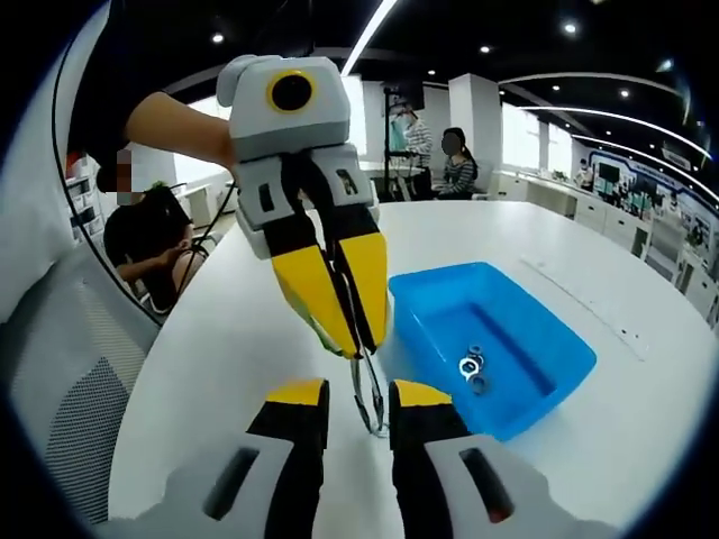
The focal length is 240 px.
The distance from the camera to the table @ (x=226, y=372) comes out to 178 millimetres.
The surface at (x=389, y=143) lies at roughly 1647 millimetres from the camera.
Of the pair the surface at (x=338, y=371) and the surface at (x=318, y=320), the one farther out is the surface at (x=338, y=371).
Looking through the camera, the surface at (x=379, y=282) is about 93 millimetres away.
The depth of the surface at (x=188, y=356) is 188 millimetres.
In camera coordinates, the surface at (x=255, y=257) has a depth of 397 millimetres.
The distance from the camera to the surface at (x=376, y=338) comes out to 84 millimetres.
